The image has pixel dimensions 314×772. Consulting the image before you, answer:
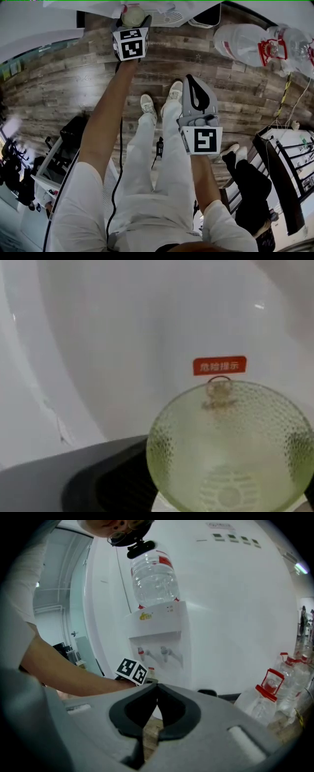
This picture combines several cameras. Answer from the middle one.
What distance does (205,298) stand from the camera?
79 millimetres

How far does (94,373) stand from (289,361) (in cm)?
14.1

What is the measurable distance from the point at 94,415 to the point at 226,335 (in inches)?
4.65

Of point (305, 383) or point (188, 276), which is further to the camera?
point (305, 383)

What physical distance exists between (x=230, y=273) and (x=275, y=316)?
42 mm

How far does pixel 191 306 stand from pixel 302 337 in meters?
0.085

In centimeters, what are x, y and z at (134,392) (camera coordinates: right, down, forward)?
(-1.6, 0.5, 12.2)

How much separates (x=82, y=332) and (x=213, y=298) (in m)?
0.080

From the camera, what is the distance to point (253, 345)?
90 mm

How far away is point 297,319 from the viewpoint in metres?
0.073

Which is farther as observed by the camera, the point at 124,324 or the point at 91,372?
the point at 91,372

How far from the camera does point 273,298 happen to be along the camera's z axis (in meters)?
0.070

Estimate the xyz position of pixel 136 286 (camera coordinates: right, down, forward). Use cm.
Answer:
(-1.4, -5.1, 8.0)

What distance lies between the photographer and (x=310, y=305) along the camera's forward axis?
0.211 ft

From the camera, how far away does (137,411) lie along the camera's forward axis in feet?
0.434

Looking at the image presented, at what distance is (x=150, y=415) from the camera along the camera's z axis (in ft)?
0.436

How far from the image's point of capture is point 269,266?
0.196 feet

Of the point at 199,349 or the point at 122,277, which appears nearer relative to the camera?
the point at 122,277

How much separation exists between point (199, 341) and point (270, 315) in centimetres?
5.0

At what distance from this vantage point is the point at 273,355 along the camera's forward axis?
0.092 meters

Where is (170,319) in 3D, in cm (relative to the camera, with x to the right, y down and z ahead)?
(0.6, -3.8, 9.0)
